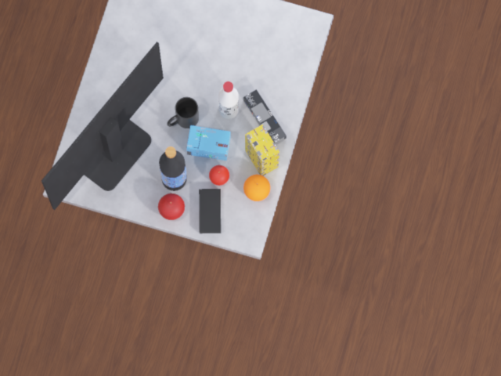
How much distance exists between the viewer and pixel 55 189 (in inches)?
206.41

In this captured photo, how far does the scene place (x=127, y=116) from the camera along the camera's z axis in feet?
17.732

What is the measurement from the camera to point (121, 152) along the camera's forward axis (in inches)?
216.58

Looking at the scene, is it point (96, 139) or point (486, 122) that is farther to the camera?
point (486, 122)

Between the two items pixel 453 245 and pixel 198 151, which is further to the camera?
pixel 453 245

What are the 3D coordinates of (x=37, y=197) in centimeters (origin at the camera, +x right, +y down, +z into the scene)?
(-75.1, 3.2, 642.7)

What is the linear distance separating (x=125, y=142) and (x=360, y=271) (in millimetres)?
1225

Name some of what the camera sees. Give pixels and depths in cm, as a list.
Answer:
- box [208,142]: 544.4 cm

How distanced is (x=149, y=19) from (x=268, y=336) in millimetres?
1297

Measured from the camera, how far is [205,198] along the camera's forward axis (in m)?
5.448

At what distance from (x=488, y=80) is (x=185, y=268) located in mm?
1290

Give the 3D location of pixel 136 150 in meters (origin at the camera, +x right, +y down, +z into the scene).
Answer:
(-0.345, -0.113, 5.503)

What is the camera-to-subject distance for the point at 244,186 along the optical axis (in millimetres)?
5431

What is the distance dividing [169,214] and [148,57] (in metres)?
0.502

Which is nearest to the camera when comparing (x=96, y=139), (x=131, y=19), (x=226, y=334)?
(x=96, y=139)

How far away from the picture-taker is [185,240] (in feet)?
20.965

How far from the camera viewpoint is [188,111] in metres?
5.541

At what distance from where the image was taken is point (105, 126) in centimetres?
524.0
